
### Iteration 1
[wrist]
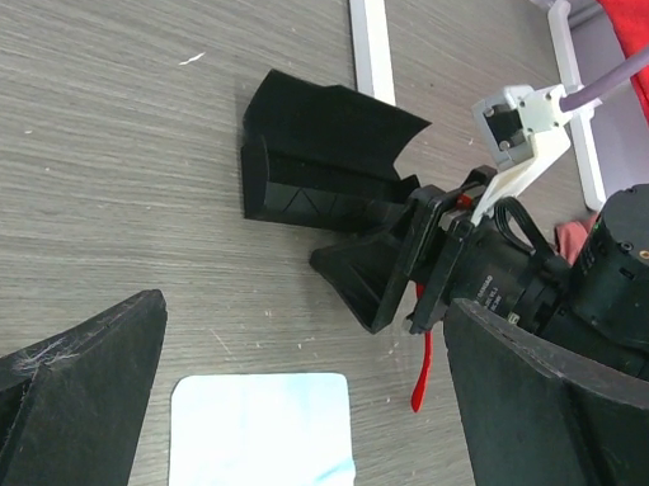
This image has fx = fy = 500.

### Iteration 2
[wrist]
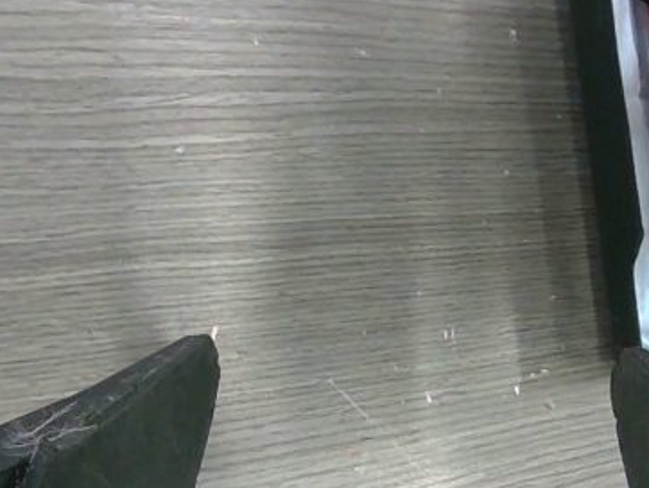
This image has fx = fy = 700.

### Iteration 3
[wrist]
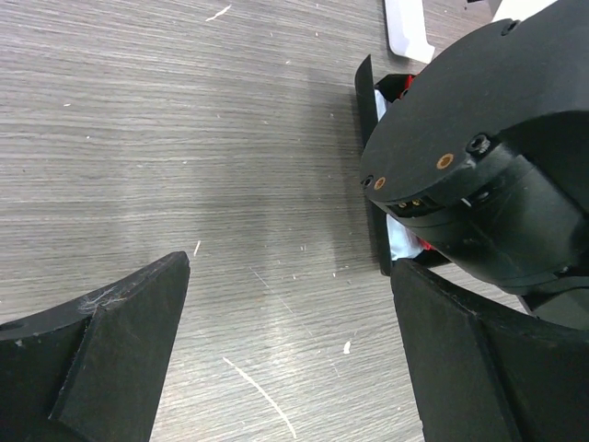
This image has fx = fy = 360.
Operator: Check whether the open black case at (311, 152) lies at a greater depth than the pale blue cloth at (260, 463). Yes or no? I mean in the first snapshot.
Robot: yes
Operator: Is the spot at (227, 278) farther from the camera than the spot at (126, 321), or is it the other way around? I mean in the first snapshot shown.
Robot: spot at (227, 278)
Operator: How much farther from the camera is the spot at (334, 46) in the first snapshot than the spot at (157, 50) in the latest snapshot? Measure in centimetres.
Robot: 20.9
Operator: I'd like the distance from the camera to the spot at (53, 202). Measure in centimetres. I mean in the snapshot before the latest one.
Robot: 20.5
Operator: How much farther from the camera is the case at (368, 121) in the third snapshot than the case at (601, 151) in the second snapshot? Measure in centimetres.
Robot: 4.8
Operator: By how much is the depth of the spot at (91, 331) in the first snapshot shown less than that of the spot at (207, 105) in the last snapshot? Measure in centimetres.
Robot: 14.5
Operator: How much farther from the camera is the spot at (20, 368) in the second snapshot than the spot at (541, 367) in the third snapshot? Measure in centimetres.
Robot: 13.8
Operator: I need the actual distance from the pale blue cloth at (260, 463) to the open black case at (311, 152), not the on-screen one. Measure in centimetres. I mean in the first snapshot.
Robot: 22.0
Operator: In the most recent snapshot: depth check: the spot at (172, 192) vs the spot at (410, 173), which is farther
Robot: spot at (172, 192)
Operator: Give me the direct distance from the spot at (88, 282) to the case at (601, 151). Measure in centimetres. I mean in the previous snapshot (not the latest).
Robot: 17.2
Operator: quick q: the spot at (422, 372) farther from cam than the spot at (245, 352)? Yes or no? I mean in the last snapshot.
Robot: no
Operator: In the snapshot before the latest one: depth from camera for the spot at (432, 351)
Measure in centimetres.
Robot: 23.2
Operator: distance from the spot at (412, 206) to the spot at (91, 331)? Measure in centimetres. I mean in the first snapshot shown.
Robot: 20.0
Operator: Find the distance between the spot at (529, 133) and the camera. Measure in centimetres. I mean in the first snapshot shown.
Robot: 25.4
